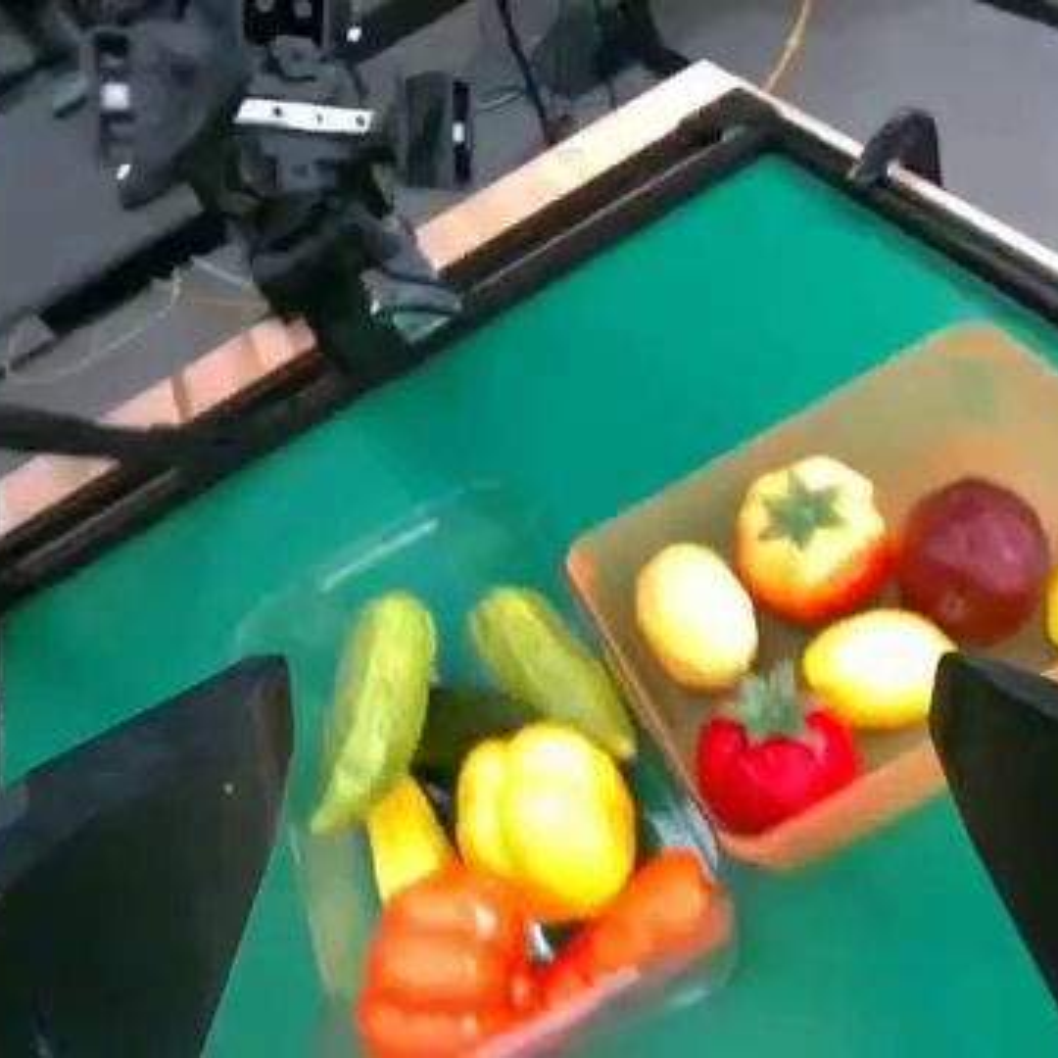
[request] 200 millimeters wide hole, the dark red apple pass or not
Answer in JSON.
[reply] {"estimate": true}
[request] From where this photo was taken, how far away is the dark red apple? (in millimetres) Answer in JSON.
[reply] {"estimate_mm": 418}
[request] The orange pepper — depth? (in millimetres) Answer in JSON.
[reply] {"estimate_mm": 350}
